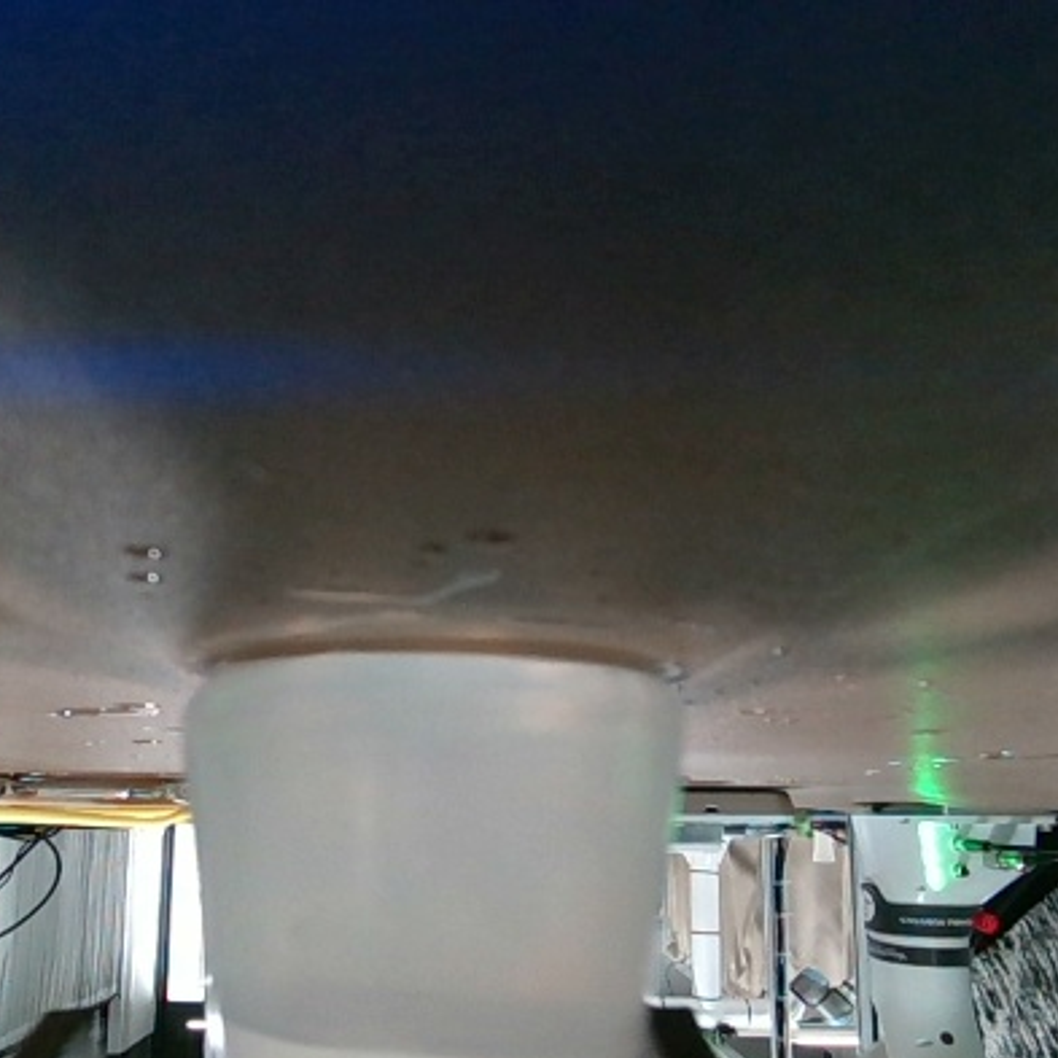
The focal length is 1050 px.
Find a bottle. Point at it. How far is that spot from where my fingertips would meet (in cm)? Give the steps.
Where the fingertips would meet: pixel (370, 1029), depth ≈ 16.4 cm
Bottle: pixel (434, 892), depth ≈ 11.5 cm
Ahead = object depth - fingertip depth = 11.5 - 16.4 = -4.9 cm
Right of the fingertips ≈ 1.0 cm
Down from the fingertips ≈ -3.3 cm
Total distance = sqrt(ahead^2 + right^2 + down^2) = sqrt((-4.9)^2 + 1.0^2 + (-3.3)^2) = 6.0 cm
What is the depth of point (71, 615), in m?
0.113
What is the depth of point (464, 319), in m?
0.044
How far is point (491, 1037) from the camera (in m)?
0.116
